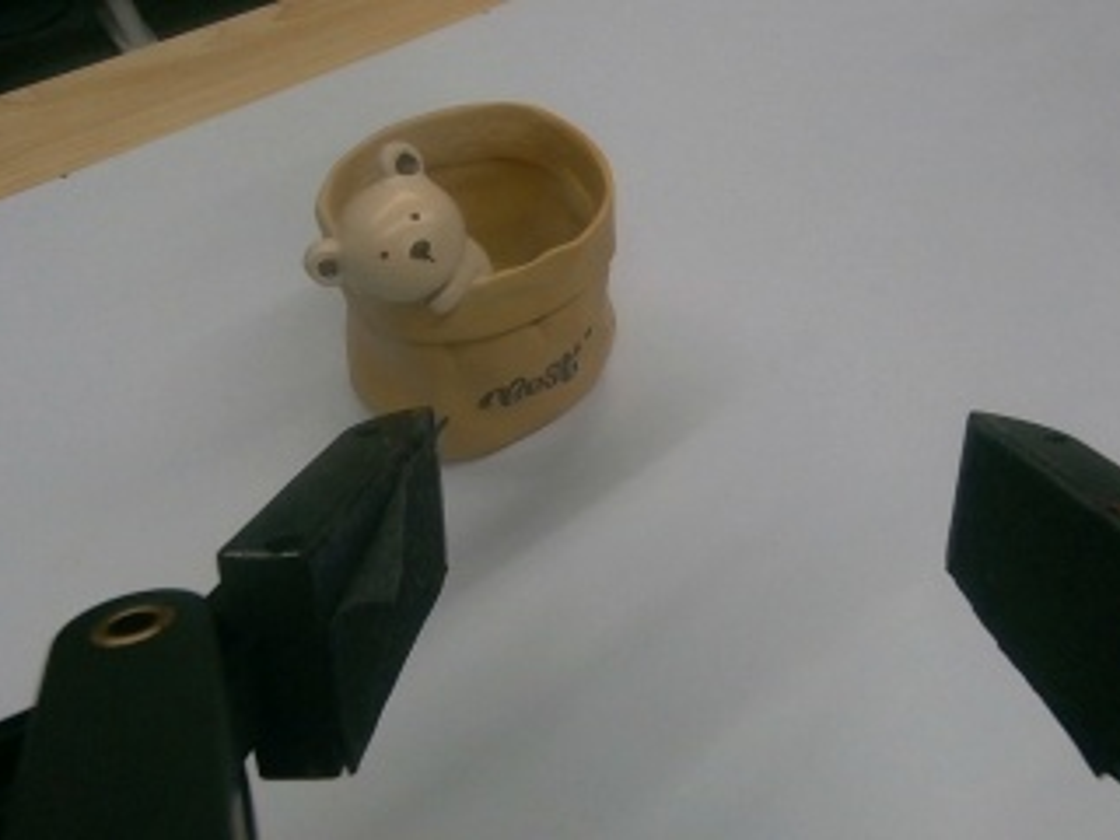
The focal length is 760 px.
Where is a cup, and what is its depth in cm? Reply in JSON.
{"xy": [488, 330], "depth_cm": 19.7}
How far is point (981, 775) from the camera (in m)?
0.20
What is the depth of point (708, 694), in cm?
21.2
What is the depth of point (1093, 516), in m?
0.07
